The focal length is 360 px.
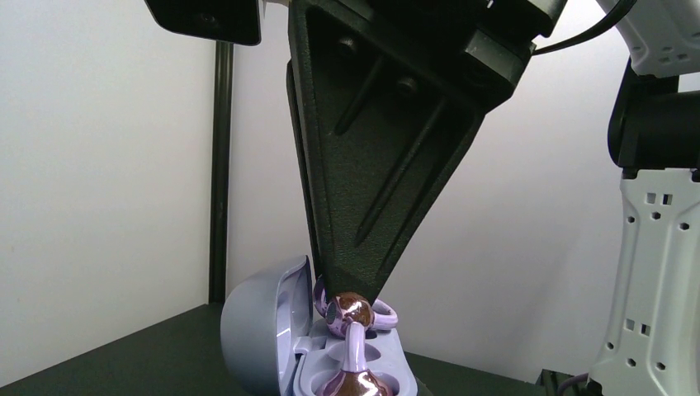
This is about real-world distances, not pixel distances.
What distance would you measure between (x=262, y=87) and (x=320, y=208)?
762 millimetres

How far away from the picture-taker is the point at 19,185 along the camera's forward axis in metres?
0.506

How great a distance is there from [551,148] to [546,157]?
1.7 cm

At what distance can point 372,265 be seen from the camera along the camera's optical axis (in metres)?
0.108

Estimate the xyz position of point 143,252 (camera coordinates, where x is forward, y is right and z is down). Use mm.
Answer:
(696, -409, 100)

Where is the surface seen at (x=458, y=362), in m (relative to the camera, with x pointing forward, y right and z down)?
(0.659, 0.195, 0.298)

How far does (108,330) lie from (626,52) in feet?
3.209

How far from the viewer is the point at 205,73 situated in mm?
798

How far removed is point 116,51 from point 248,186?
35.2cm

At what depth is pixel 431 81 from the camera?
10.8cm

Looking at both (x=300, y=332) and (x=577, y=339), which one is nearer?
(x=300, y=332)

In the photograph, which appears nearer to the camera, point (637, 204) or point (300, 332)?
point (300, 332)

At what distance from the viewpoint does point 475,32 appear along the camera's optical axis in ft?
0.330

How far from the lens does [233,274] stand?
0.860 m

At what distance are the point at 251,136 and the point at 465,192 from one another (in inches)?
19.09

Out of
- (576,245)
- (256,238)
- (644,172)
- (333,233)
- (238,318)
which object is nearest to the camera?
(238,318)

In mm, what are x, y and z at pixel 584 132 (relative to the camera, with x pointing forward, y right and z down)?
(563, 366, -109)

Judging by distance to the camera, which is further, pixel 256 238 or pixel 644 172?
pixel 256 238

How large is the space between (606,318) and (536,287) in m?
0.109

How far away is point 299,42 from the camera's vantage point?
103 millimetres

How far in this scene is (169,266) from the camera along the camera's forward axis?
29.86 inches

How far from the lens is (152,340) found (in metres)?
0.647

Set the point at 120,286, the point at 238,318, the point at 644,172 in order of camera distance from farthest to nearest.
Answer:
the point at 120,286, the point at 644,172, the point at 238,318
